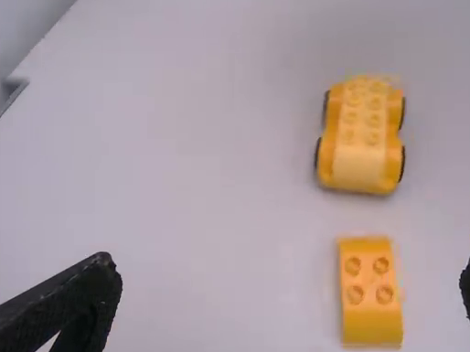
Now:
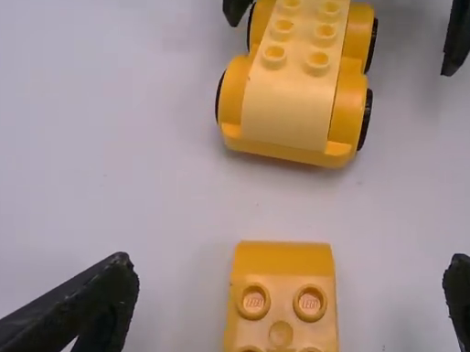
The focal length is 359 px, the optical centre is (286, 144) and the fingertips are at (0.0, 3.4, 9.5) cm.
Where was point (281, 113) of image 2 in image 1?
[355, 167]
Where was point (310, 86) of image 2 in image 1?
[370, 151]
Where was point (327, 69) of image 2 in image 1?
[379, 140]
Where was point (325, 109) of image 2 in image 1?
[379, 163]
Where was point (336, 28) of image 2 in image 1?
[381, 114]
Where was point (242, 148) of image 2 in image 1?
[332, 186]
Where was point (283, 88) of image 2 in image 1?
[356, 154]
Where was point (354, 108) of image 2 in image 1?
[395, 159]
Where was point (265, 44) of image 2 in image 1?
[342, 128]
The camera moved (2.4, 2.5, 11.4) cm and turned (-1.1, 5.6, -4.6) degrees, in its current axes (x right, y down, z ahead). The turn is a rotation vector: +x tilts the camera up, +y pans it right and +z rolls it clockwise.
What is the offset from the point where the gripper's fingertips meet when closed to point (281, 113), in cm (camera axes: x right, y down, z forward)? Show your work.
Same point in image 1: (355, 167)
Lens distortion: small
With the camera's turn undone = (355, 167) rotated by (1.1, -5.6, 4.6) degrees = (317, 164)
Shift in y = 164 - 113 = 51 px
Pixels from centre = 164 - 144 = 20 px
Depth = (focal length · move down - pixels from centre · move ahead) / shift = (359 · 2.5 - 20 · 11.4) / 51 = (897.5 - 228) / 51 = 669.5 / 51 = 13.1 cm
Right of the camera = (x - centre x) · depth / focal length = (281 - 286) · 13.1 / 359 = -0.2 cm
Down from the camera = (y - centre y) · depth / focal length = (113 - 144) · 13.1 / 359 = -1.1 cm
Offset = (right, down, depth) - fingertips = (-0.2, -1.1, 13.1) - (0.0, 3.4, 9.5) = (-0.2, -4.5, 3.6) cm
Between the fingers? no
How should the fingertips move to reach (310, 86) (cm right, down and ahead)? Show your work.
Same point in image 1: (370, 151)
Lens distortion: small
With the camera's turn undone = (370, 151) rotated by (1.1, -5.6, 4.6) degrees = (333, 149)
Shift in y = 149 - 86 = 63 px
Pixels from centre = 149 - 144 = 5 px
Depth = (focal length · move down - pixels from centre · move ahead) / shift = (359 · 2.5 - 5 · 11.4) / 63 = (897.5 - 57) / 63 = 840.5 / 63 = 13.3 cm
Right of the camera = (x - centre x) · depth / focal length = (310 - 286) · 13.3 / 359 = 0.9 cm
Down from the camera = (y - centre y) · depth / focal length = (86 - 144) · 13.3 / 359 = -2.1 cm
Offset = (right, down, depth) - fingertips = (0.9, -2.1, 13.3) - (0.0, 3.4, 9.5) = (0.9, -5.5, 3.8) cm
Between the fingers? no
